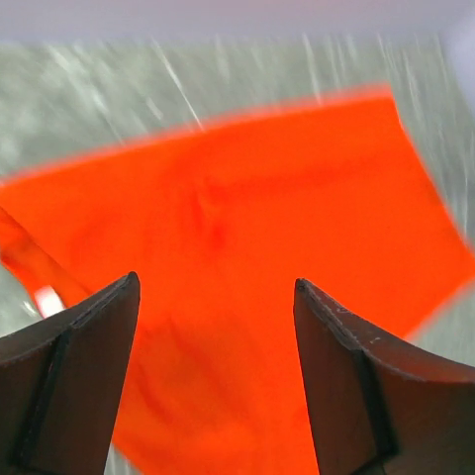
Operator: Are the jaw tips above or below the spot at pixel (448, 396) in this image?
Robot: above
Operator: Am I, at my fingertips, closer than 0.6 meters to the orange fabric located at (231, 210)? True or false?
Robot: true
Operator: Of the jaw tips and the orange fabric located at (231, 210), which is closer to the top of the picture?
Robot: the orange fabric located at (231, 210)
